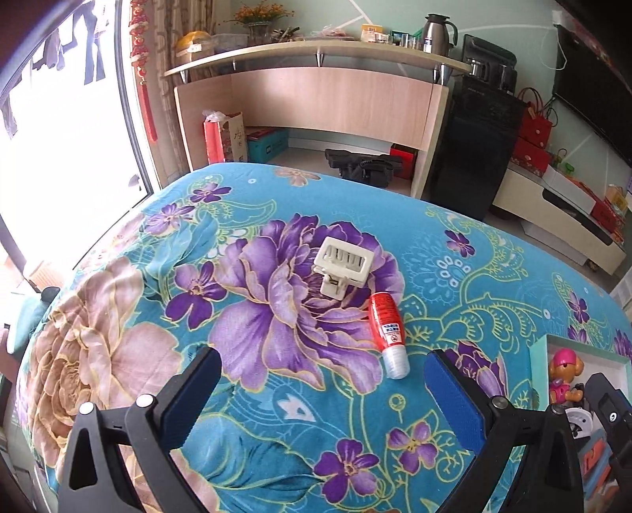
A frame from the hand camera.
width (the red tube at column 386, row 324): 2.7 cm.
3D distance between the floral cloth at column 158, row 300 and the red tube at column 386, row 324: 21.7 cm.
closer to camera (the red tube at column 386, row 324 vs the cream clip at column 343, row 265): The red tube.
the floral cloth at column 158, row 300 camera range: 20.5 cm.
